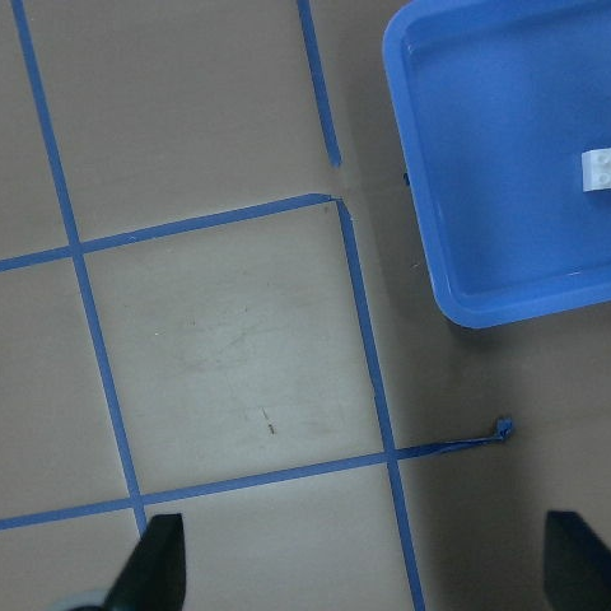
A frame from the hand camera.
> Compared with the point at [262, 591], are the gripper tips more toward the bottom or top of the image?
top
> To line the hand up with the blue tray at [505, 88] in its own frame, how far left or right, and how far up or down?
13.9 cm to the right / 20.2 cm up
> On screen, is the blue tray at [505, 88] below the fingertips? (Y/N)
N
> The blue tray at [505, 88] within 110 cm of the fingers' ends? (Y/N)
Y
